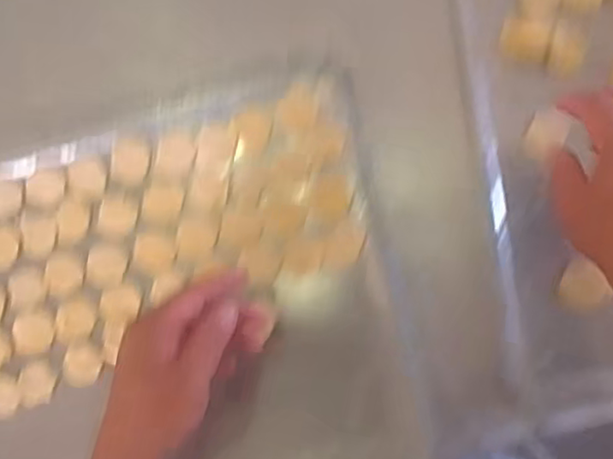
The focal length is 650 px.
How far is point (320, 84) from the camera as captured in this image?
0.516m

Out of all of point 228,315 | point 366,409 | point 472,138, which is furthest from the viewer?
point 472,138

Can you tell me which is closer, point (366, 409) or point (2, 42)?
point (366, 409)

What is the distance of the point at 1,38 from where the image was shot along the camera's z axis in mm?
544

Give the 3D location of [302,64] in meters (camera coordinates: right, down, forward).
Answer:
(-0.004, -0.126, 0.520)

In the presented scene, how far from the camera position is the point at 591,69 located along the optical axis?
0.546m

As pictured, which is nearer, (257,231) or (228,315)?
(228,315)

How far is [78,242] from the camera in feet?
1.680

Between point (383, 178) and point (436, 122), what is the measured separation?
0.064 m

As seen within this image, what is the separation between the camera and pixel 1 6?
21.88 inches

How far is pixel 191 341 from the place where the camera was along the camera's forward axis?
0.398m

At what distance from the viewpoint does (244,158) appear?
51.4 centimetres

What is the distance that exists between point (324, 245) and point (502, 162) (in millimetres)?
155

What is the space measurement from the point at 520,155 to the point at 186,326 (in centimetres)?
29.1

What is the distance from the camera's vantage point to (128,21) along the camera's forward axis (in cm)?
54.5

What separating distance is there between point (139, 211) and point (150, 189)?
0.78 inches

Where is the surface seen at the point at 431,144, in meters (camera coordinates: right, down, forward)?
(0.098, -0.066, 0.534)

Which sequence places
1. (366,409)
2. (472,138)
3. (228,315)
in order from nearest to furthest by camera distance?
1. (228,315)
2. (366,409)
3. (472,138)

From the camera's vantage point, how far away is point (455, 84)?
1.787 ft

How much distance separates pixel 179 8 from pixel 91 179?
0.161 meters

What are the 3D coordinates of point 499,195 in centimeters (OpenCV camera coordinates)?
(15.0, -2.5, 52.6)

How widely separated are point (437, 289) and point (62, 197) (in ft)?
1.003
